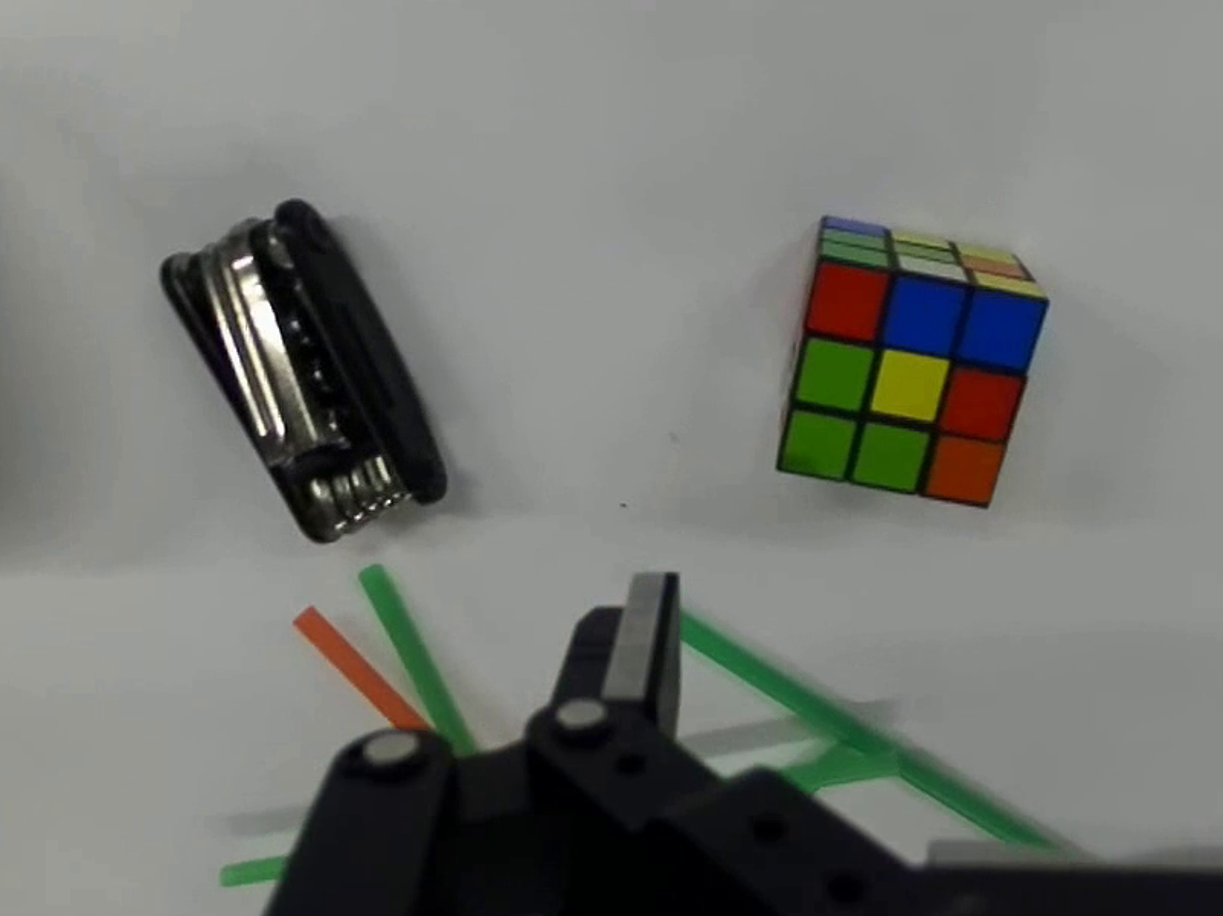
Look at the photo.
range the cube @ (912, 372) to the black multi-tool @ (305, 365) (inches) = 6.4
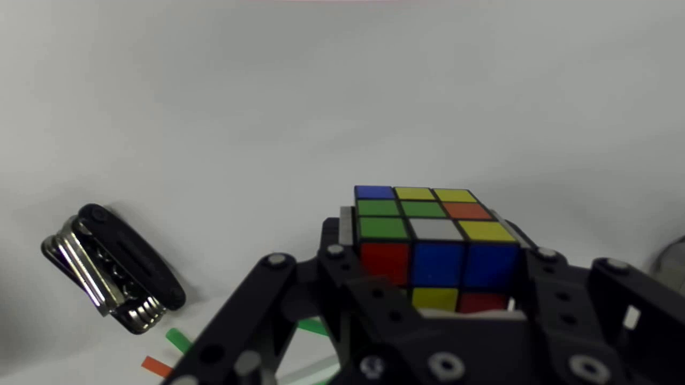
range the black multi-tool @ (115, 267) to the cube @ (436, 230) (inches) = 8.2
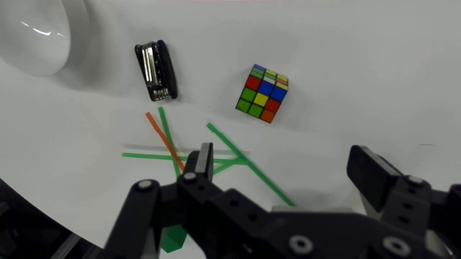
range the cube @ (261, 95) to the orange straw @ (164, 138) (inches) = 8.1
